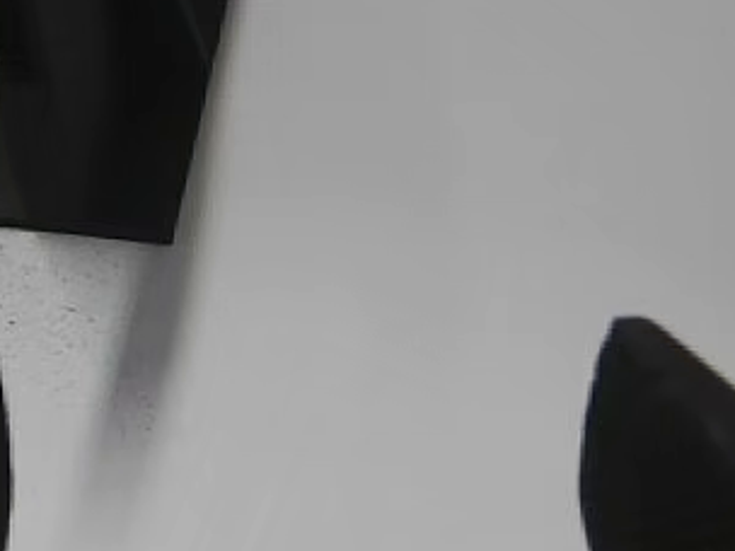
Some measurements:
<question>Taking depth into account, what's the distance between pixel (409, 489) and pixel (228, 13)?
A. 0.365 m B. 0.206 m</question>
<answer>B</answer>
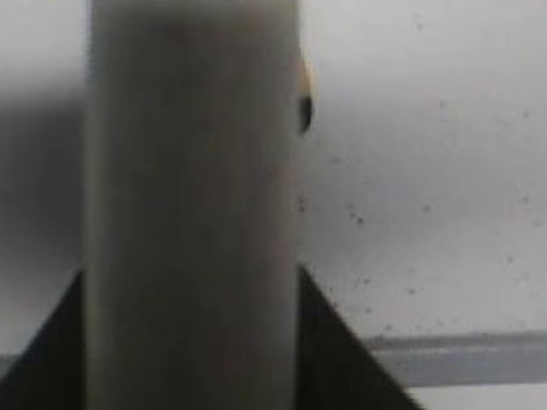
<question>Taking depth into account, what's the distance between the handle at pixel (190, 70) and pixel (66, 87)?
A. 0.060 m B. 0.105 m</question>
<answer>A</answer>
